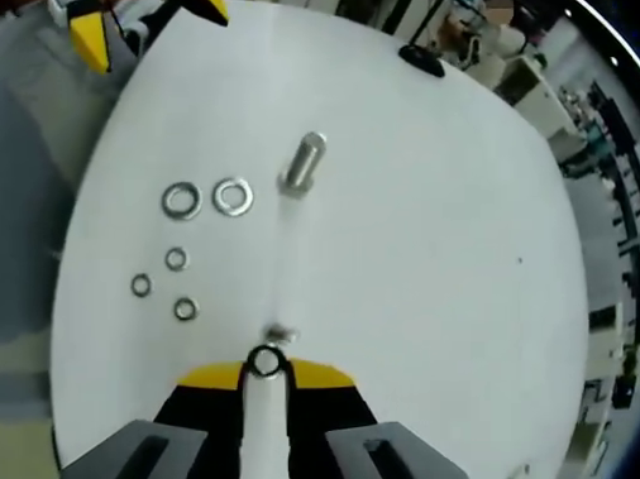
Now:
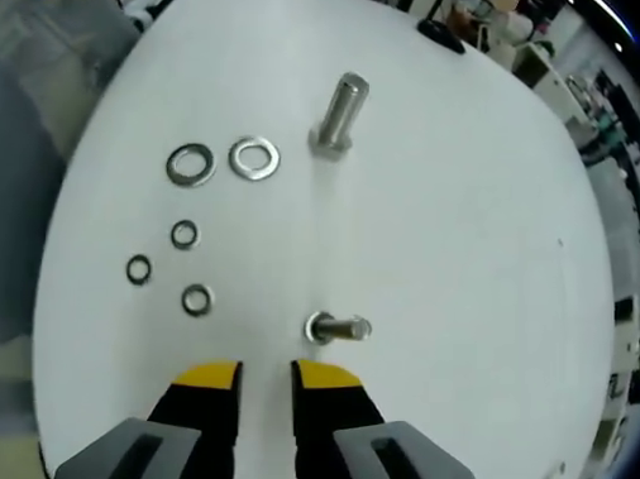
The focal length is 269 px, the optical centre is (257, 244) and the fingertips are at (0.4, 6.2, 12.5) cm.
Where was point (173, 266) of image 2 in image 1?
[168, 283]
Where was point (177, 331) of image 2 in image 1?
[171, 333]
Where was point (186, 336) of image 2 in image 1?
[178, 337]
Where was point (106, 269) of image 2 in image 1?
[113, 285]
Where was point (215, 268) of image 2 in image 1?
[201, 286]
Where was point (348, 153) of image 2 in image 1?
[311, 192]
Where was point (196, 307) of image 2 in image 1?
[184, 314]
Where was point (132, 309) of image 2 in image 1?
[136, 317]
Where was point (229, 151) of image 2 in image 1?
[212, 189]
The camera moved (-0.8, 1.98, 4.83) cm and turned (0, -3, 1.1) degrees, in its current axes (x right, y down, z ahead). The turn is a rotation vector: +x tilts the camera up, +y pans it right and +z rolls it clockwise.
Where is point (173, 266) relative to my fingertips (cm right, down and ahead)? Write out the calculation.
In image 1: (168, 283)
Lens distortion: too large to triangulate
Depth ≈ 15.8 cm
Right of the camera ≈ -5.1 cm
Down from the camera ≈ 1.3 cm
From the fingertips = (right, down, depth) − fingertips = (-5.1, 1.3, 15.8) − (0.4, 6.2, 12.5) = (-5.5, -4.9, 3.3) cm
Is that point where the fingertips would close? no
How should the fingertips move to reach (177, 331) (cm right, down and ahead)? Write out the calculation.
In image 1: (171, 333)
Lens distortion: too large to triangulate
Depth ≈ 14.6 cm
Right of the camera ≈ -4.6 cm
Down from the camera ≈ 5.1 cm
From the fingertips = (right, down, depth) − fingertips = (-4.6, 5.1, 14.6) − (0.4, 6.2, 12.5) = (-5.0, -1.1, 2.1) cm
Is that point where the fingertips would close? no
